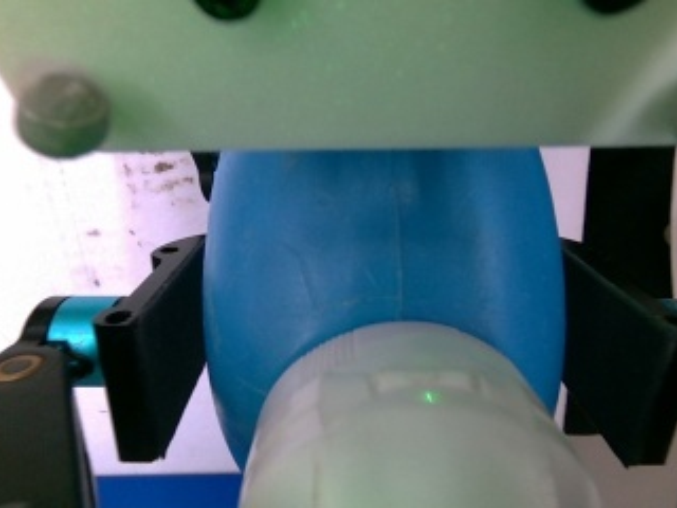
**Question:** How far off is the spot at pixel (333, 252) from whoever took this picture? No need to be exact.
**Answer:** 7 cm.

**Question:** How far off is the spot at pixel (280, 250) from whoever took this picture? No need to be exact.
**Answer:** 7 cm.

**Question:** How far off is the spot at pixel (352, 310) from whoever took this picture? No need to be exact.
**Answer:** 7 cm.

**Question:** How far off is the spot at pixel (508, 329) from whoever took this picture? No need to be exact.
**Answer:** 7 cm.

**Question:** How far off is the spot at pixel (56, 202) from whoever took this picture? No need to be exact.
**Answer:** 27 cm.

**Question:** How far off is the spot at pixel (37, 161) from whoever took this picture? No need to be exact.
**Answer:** 26 cm.

